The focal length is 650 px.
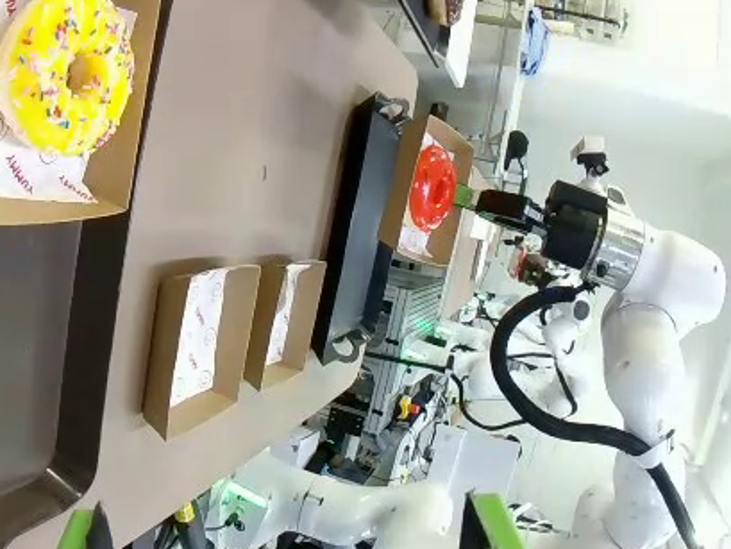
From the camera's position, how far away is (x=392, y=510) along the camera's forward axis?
1074 millimetres

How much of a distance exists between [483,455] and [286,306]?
7.781 feet

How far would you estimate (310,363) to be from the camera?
2.999ft

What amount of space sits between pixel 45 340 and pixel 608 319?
603 millimetres

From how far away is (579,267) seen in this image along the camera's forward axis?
2.282 feet

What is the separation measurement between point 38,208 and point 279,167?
0.371 metres

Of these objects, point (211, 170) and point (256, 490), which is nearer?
point (211, 170)

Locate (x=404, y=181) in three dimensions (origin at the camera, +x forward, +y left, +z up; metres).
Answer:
(0.625, -0.039, 0.090)

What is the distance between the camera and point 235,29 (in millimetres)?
518

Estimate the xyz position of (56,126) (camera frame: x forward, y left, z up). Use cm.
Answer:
(29.6, 15.5, 7.7)

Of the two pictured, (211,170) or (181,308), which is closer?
(181,308)

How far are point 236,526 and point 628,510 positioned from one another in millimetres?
687

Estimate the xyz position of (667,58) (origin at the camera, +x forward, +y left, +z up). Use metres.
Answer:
(4.250, -2.253, 1.588)

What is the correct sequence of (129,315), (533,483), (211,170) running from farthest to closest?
1. (533,483)
2. (211,170)
3. (129,315)

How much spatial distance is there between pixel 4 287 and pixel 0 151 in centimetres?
8.0

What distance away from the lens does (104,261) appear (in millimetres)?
394

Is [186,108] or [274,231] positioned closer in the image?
[186,108]

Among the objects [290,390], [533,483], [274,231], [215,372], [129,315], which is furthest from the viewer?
[533,483]

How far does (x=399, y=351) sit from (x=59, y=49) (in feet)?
7.632

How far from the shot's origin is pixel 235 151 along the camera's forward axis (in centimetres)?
57.0

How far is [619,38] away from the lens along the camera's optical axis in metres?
4.337

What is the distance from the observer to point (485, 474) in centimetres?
287.7

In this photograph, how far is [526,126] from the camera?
15.683ft
